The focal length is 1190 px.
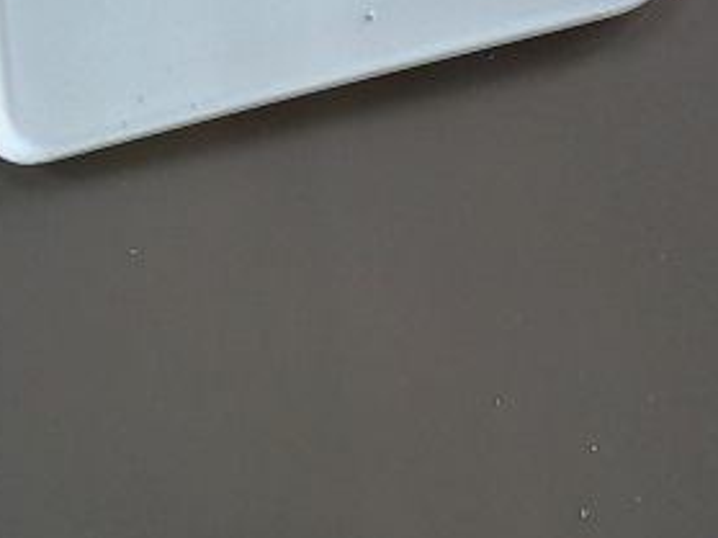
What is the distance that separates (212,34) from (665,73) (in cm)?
17.7

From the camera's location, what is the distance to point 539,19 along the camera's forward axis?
39.9 cm

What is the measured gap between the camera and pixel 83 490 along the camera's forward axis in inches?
19.13

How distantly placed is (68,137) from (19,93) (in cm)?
3.4

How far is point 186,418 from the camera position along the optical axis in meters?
0.465

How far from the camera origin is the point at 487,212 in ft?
1.346

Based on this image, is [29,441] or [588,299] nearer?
[588,299]

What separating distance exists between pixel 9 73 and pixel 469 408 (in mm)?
248

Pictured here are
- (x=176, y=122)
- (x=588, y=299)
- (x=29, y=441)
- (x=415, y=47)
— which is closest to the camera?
(x=588, y=299)

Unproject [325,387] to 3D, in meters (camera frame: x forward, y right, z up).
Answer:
(0.437, -0.012, -0.044)

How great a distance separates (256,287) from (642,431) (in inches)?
6.12

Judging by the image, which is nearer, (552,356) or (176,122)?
(552,356)

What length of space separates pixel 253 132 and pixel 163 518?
155mm

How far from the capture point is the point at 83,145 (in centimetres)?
48.1

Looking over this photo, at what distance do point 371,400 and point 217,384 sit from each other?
0.219 feet

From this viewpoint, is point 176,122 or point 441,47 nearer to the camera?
point 441,47

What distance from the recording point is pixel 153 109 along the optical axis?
18.74 inches

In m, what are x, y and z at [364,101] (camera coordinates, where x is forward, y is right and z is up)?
(0.435, 0.002, 0.061)

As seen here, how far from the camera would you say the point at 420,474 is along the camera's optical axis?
41.8 centimetres

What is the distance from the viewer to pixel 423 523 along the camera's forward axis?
41.6 centimetres

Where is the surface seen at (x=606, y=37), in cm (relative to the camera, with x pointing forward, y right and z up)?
(39.4, 8.1, 7.6)

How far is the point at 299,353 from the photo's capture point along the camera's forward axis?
442 mm

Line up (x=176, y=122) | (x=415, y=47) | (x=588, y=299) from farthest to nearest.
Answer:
(x=176, y=122), (x=415, y=47), (x=588, y=299)
